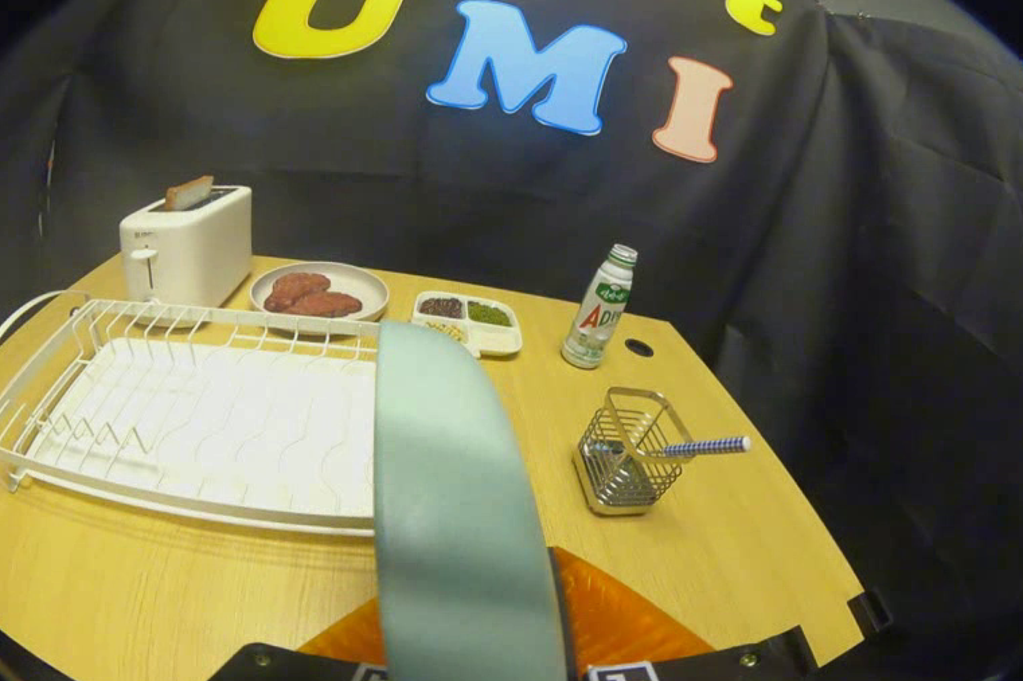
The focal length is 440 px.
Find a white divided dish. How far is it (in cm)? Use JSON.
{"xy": [494, 340], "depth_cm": 63.5}
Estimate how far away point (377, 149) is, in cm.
71.4
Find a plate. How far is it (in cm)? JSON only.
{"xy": [350, 280], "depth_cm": 66.7}
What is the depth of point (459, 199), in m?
0.818
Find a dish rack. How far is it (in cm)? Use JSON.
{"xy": [188, 410], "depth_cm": 36.5}
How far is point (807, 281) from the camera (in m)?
0.848
